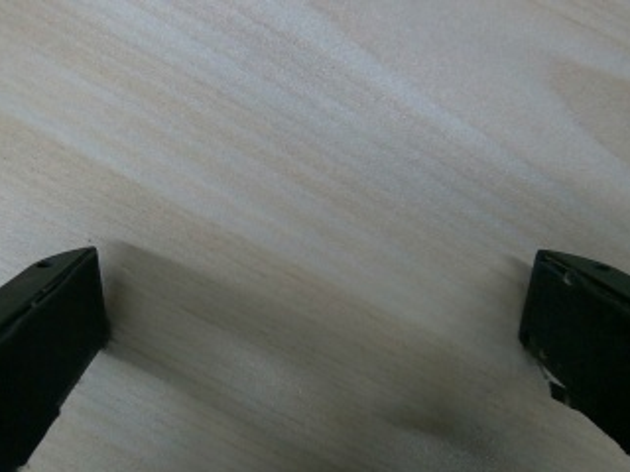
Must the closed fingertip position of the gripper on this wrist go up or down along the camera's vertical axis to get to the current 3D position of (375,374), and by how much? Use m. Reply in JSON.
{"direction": "down", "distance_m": 0.025}

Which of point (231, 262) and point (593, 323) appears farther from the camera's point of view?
point (231, 262)

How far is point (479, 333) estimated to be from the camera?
10.1 centimetres

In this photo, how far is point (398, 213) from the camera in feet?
0.324

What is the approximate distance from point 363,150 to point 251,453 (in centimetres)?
7.4

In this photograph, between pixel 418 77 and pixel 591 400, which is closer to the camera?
pixel 591 400

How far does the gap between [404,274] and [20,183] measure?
0.292 feet

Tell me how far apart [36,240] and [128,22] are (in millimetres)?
53

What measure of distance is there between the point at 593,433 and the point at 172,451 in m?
0.098

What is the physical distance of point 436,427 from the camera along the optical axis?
0.332 feet

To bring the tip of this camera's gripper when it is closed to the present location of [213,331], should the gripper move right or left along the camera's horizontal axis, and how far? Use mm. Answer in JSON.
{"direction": "left", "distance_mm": 21}

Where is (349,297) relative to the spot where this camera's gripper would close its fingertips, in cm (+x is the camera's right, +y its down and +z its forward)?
(1.0, 0.8, -1.4)

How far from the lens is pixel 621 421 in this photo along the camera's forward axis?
6.9 cm

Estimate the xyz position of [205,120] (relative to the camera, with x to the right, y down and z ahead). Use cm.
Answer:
(-2.5, -2.6, 9.4)

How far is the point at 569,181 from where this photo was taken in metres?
0.102

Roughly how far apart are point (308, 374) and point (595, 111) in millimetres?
88

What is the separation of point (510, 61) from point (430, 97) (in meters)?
0.020

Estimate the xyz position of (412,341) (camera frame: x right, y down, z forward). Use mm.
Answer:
(22, 24, 100)

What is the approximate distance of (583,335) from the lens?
0.076 meters

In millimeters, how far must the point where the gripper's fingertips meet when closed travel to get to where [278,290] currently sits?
18

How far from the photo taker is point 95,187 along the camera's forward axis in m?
0.092

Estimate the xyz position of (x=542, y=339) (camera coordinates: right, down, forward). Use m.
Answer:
(0.043, 0.020, 0.085)

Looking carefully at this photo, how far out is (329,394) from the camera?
99 mm

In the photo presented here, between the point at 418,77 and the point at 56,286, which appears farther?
the point at 418,77

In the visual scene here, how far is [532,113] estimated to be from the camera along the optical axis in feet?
0.331
